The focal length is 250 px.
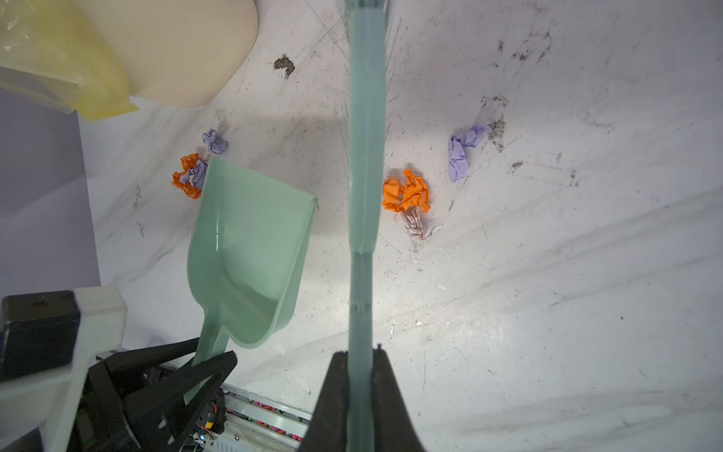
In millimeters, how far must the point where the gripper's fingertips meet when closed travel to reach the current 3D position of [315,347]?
271

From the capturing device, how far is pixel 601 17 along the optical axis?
7.86 inches

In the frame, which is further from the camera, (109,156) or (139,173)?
(109,156)

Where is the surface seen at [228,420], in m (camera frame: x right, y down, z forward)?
(-0.215, 0.315, 0.424)

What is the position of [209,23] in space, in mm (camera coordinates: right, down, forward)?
(-158, -196, 272)

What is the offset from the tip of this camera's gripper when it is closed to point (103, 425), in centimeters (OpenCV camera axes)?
(-16.0, 7.3, 6.7)

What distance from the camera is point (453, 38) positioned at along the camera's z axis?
241 millimetres

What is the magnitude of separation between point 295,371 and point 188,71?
1.256ft

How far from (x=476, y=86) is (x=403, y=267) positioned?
0.18 meters

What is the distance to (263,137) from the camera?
338 millimetres

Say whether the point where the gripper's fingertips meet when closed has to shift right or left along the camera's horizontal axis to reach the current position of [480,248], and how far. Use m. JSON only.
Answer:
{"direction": "right", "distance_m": 0.122}

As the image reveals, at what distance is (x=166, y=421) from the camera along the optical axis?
0.18 metres

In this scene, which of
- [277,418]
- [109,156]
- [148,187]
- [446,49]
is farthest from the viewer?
[109,156]

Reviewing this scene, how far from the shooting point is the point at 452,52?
24.3 centimetres

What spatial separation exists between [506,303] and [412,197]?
0.13 metres

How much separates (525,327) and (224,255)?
0.30 meters

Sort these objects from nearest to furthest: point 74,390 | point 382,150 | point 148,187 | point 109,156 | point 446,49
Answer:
point 382,150, point 74,390, point 446,49, point 148,187, point 109,156

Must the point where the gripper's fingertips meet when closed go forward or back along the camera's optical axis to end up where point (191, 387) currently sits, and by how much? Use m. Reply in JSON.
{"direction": "forward", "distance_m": 0.103}

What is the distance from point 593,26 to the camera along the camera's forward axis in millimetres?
202

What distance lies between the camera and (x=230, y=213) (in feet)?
0.82

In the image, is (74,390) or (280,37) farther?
(280,37)

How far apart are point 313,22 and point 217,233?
0.25 m

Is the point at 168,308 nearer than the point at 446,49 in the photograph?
No

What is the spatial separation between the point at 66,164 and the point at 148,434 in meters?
0.63

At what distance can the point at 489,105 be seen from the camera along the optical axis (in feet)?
0.77

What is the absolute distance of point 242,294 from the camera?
0.25m

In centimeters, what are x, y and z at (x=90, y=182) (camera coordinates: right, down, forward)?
(-55.0, -6.9, 52.3)
